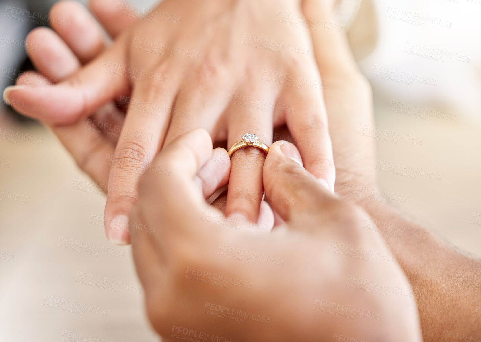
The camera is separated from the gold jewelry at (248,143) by 0.252 m.
